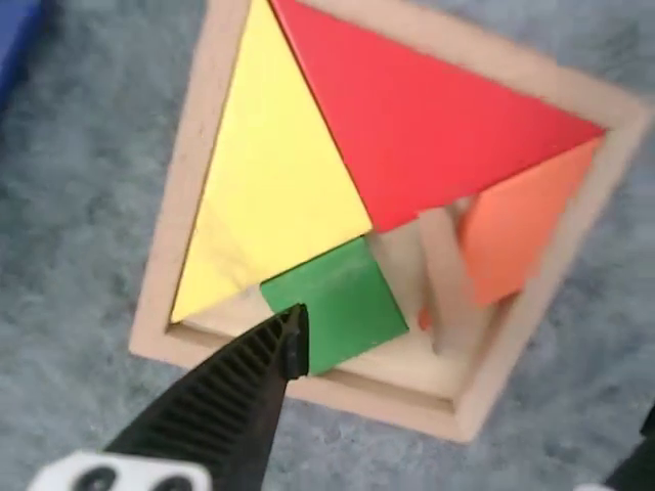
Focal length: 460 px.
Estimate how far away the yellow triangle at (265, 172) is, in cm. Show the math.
Physical size ≈ 4.2 cm
Edge pixels: (212, 159), (358, 196)
Size in the image = √((358 − 212)² + (196 − 159)²) = 151 px
Distance = focal length × physical size ÷ size in the image = 460 × 4.2 ÷ 151 = 12.8 cm
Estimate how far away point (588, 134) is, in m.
0.13
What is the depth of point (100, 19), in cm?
12.3
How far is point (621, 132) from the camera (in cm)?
13.0
